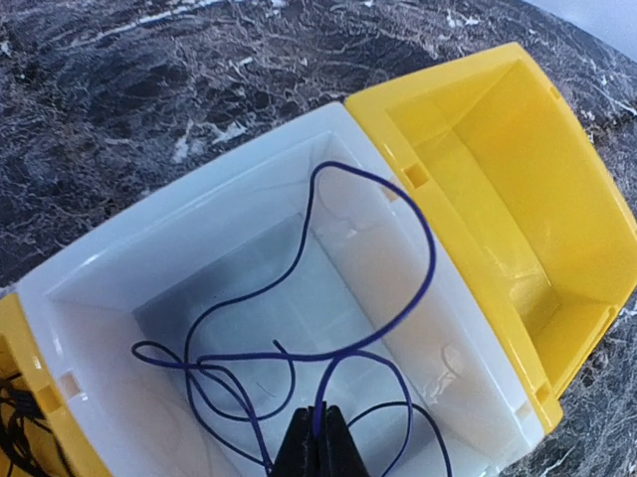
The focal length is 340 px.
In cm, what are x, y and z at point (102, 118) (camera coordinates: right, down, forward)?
(-12.7, -7.4, 17.3)

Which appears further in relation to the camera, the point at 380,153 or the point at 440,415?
the point at 440,415

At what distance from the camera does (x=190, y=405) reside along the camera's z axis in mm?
142

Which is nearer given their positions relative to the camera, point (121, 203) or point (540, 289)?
point (121, 203)

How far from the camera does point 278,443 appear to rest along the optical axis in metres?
0.146

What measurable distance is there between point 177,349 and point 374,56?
0.725 feet

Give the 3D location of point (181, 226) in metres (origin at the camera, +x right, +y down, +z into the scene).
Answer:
(-0.038, -0.004, 0.096)

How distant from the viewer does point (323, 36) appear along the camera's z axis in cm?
21.1

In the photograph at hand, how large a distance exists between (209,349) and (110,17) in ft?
0.818

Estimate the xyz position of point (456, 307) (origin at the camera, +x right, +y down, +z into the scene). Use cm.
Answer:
(4.4, 2.0, 9.6)

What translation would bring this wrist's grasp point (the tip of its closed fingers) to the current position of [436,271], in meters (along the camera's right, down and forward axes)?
(0.035, -0.044, 0.005)

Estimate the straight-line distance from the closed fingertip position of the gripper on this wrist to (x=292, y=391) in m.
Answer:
0.065

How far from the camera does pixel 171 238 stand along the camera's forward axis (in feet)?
0.327

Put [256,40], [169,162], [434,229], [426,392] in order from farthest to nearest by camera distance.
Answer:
[256,40]
[169,162]
[426,392]
[434,229]

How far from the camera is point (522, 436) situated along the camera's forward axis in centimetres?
8.9

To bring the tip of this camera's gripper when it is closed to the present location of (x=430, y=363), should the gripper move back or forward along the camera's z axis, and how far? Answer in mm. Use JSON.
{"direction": "forward", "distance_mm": 34}

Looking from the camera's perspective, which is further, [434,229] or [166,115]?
[166,115]

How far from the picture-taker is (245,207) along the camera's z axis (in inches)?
4.51

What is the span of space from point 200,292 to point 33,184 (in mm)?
129

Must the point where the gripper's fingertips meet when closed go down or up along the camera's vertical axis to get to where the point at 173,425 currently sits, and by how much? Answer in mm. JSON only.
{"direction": "down", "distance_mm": 18}

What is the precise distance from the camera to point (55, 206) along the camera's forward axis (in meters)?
0.157

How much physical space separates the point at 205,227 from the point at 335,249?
68mm

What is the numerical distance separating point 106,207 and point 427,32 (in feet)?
0.867

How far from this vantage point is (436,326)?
107 mm

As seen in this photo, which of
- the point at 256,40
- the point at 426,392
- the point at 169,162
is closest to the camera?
the point at 426,392

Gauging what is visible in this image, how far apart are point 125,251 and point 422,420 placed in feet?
0.535

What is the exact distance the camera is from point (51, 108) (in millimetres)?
169
